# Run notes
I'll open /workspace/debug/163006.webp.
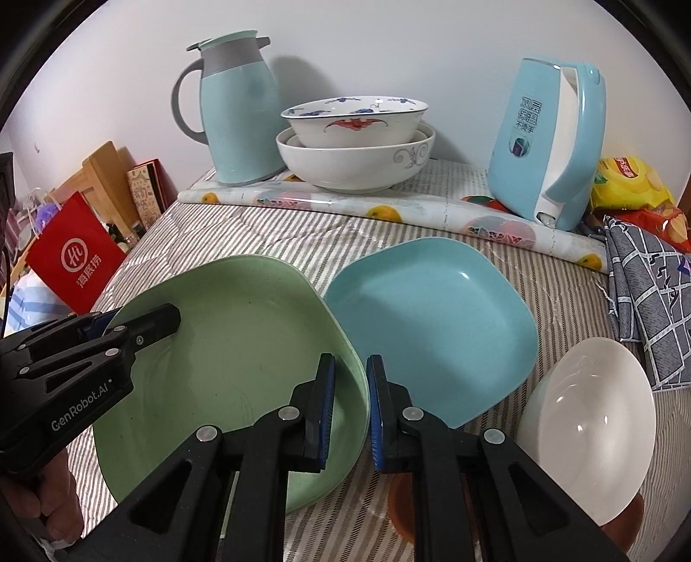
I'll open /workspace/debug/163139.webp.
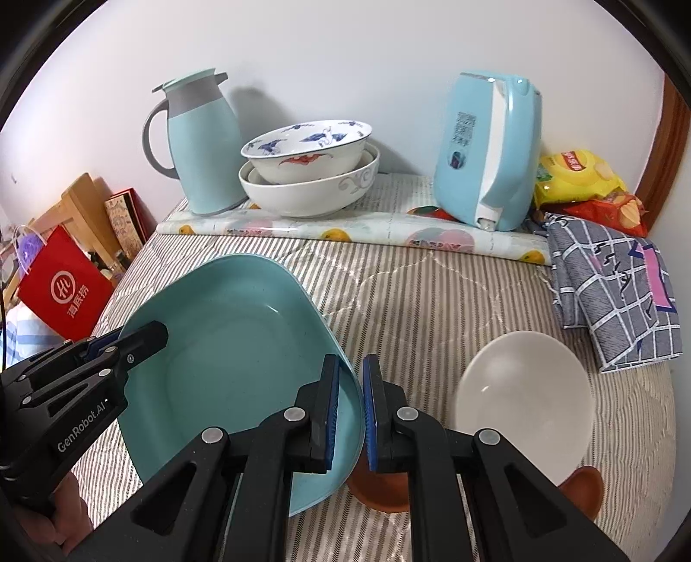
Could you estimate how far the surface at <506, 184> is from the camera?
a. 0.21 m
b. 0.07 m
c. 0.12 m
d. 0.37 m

a.

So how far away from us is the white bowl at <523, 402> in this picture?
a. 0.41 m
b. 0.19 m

b.

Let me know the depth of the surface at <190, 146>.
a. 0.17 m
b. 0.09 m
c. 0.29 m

c.

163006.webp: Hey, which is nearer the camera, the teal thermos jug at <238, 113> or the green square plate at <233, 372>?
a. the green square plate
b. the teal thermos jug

a.

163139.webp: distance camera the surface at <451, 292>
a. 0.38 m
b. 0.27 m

b.

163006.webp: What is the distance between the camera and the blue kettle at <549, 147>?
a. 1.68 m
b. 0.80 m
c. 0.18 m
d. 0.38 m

c.

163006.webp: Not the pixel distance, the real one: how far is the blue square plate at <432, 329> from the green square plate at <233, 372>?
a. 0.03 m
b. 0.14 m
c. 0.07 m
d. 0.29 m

b.

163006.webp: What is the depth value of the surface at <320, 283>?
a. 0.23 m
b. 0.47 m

a.

